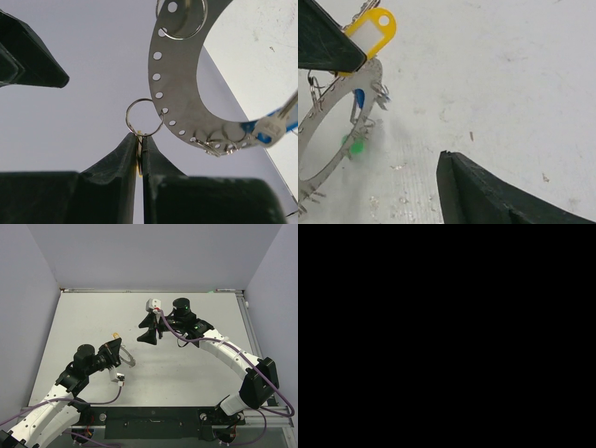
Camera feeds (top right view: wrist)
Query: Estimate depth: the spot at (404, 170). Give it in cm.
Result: I'd say 42.0 cm.
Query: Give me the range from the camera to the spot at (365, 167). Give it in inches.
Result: Close to 16.3 in.
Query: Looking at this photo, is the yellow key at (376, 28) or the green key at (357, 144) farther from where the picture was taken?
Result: The green key.
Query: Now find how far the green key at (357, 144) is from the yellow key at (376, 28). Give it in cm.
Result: 23.4 cm
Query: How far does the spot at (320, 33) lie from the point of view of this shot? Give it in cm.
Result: Around 20.1 cm.
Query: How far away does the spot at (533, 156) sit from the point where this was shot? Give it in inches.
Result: The depth is 17.8 in.
